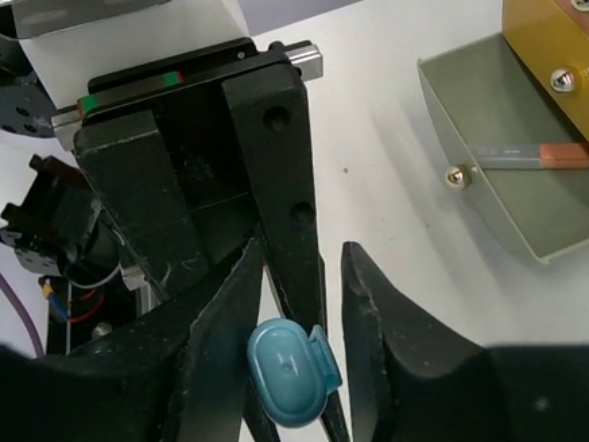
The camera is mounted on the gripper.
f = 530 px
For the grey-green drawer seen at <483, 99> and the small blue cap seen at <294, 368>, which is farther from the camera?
The grey-green drawer.

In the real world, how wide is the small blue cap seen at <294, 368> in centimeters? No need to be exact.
2 cm.

